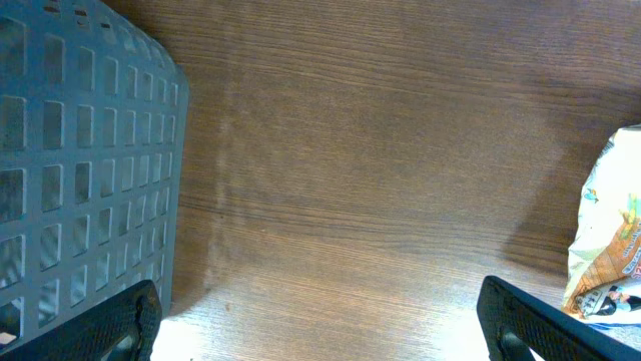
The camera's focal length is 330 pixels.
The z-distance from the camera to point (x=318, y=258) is 0.373 m.
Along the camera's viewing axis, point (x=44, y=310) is 0.195 m out.
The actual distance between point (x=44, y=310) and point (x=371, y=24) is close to 0.356 m.
